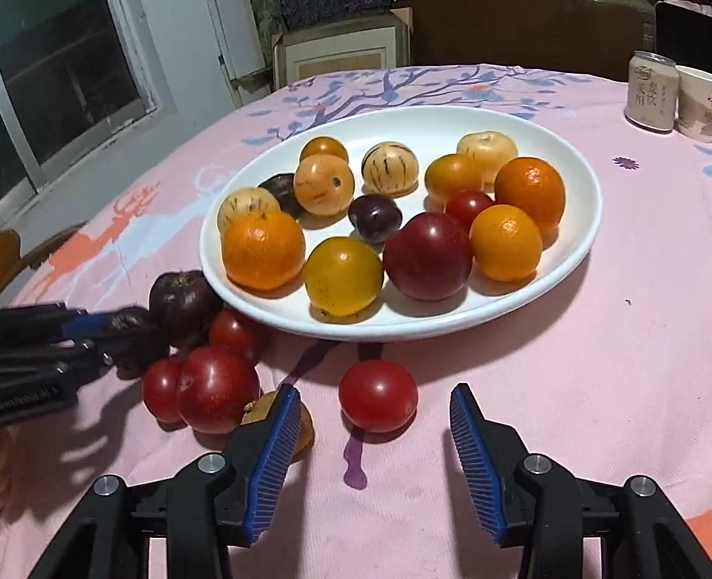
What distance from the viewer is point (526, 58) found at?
98.6 cm

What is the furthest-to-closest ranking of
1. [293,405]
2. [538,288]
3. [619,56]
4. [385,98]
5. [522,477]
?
[619,56] > [385,98] > [538,288] > [293,405] > [522,477]

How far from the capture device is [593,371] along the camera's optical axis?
0.136 meters

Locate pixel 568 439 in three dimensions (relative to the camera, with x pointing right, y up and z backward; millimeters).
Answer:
(82, -58, -119)

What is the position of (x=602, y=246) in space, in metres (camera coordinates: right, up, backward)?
(0.149, 0.027, -0.190)

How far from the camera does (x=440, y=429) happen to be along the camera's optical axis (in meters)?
0.139

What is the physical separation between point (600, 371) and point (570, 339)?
0.022 metres

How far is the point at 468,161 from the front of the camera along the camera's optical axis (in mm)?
210

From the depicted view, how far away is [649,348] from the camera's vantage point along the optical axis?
0.134 m

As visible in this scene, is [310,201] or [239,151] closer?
[310,201]

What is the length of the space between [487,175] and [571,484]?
7.99 inches

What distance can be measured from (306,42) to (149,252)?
1424mm

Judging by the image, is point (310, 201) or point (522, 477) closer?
point (522, 477)

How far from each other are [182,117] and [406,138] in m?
1.318

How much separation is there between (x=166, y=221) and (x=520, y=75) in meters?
0.523

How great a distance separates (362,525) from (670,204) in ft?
0.968

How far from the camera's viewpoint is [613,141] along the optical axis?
0.288 m

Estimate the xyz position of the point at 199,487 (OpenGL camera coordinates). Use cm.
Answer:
(-3.5, -4.2, -6.8)

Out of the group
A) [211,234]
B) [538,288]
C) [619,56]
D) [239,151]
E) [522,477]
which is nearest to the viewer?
[522,477]

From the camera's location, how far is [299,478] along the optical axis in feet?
0.444

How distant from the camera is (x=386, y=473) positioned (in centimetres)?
13.1

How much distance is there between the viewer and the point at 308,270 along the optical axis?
17.3 centimetres

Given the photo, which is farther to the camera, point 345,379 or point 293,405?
point 345,379
